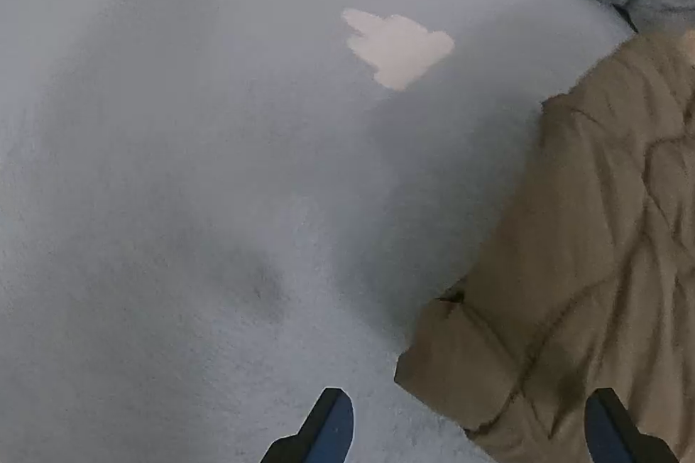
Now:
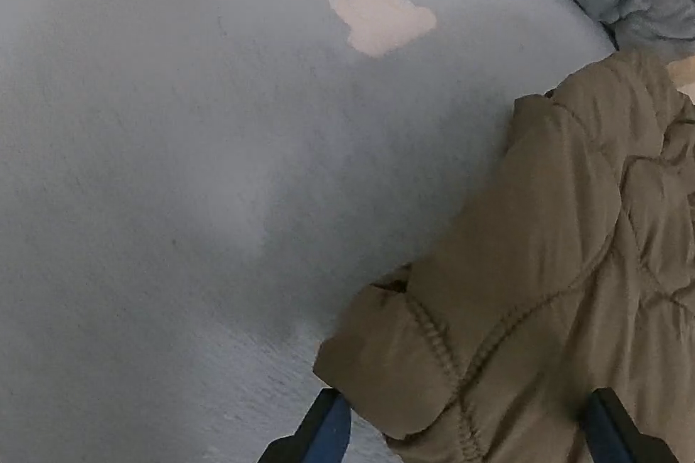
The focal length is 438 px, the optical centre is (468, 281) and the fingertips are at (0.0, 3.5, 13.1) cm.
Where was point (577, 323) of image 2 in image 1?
[617, 308]
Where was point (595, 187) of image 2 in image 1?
[618, 180]
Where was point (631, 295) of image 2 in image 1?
[664, 275]
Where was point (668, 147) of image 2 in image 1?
[690, 123]
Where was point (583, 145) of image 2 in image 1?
[601, 143]
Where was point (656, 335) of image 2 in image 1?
out of view
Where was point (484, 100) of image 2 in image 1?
[512, 108]
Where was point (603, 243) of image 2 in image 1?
[631, 230]
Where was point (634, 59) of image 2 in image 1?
[642, 44]
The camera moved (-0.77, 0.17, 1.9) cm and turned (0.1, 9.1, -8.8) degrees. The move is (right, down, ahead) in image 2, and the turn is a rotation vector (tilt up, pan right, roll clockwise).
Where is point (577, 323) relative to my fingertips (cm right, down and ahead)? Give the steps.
Match in image 1: (617, 308)
Lens distortion: small
Corrected for the turn = (617, 308) rotated by (-0.1, -9.1, 8.8) degrees = (537, 324)
Shift in x = 537 - 577 = -40 px
Pixels from centre = 537 - 468 = 69 px
Depth = (focal length * move right - pixels from centre * move ahead) / shift = (438 * (-0.77) - 69 * 1.9) / (-40) = (-337.26 - 131.1) / (-40) = -468.36 / (-40) = 11.7 cm
Right of the camera = (x - centre x) * depth / focal length = (577 - 468) * 11.7 / 438 = 2.9 cm
Down from the camera = (y - centre y) * depth / focal length = (323 - 281) * 11.7 / 438 = 1.1 cm
From the fingertips = (right, down, depth) - fingertips = (2.9, 1.1, 11.7) - (0.0, 3.5, 13.1) = (2.9, -2.4, -1.4) cm
Would closing now pinch that exact spot? no
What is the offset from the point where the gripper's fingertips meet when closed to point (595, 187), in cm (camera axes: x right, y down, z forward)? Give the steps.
Match in image 1: (618, 180)
Lens distortion: too large to triangulate
Depth: about 14.1 cm
Right of the camera: about 4.3 cm
Down from the camera: about -3.2 cm
From the fingertips = (right, down, depth) - fingertips = (4.3, -3.2, 14.1) - (0.0, 3.5, 13.1) = (4.3, -6.7, 1.0) cm
Would closing now pinch that exact spot? no
